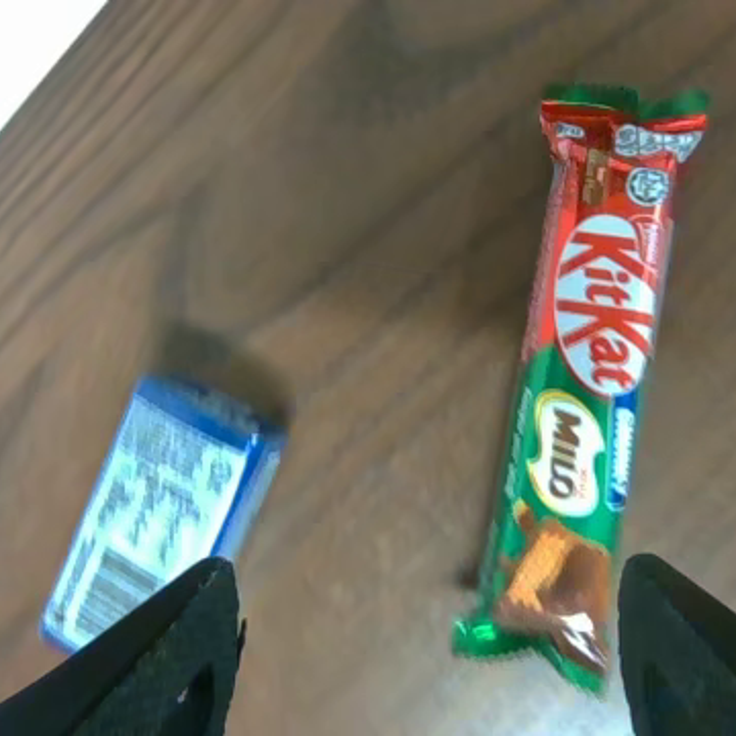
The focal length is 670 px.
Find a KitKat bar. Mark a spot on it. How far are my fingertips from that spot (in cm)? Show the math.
Where the fingertips would meet: at (419, 608), depth ≈ 9.5 cm
KitKat bar: at (585, 389), depth ≈ 15.0 cm
Ahead = object depth - fingertip depth = 15.0 - 9.5 = 5.5 cm
Right of the fingertips ≈ 3.7 cm
Down from the fingertips ≈ -2.9 cm
Straight-line distance = √(ahead² + right² + down²) = √(5.5² + 3.7² + (-2.9)²) = 7.2 cm
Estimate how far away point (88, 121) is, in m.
0.201
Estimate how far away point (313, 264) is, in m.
0.184
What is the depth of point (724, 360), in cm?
16.1
